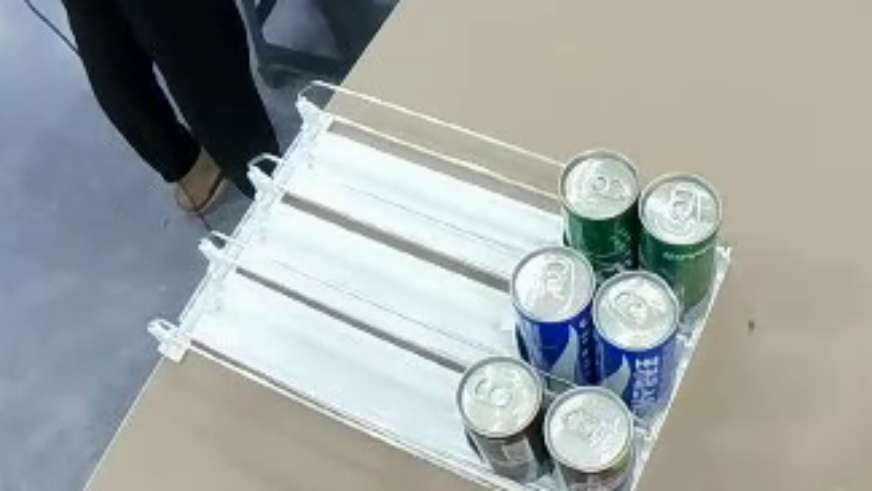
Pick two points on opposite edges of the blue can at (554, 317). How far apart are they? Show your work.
Actual size ≈ 4.3 cm
Edges: (519, 317), (591, 317)
Apparent size = 591 − 519 = 72 px
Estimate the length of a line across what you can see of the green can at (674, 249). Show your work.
Actual size ≈ 4.7 cm
Edges: (639, 249), (715, 249)
Apparent size = 715 − 639 = 76 px
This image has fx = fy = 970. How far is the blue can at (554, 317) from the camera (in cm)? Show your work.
Distance = focal length × actual size / apparent size = 970 × 4.3 / 72 = 57.9 cm
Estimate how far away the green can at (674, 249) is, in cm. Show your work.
Distance = focal length × actual size / apparent size = 970 × 4.7 / 76 = 60.0 cm
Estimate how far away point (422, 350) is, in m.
0.71
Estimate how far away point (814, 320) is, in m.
0.71
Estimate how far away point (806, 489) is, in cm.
64.5
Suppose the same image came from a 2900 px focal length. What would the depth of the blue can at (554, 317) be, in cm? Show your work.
Distance = focal length × actual size / apparent size = 2900 × 4.3 / 72 = 173.2 cm
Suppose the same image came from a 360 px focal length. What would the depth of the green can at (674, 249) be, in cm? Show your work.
Distance = focal length × actual size / apparent size = 360 × 4.7 / 76 = 22.3 cm
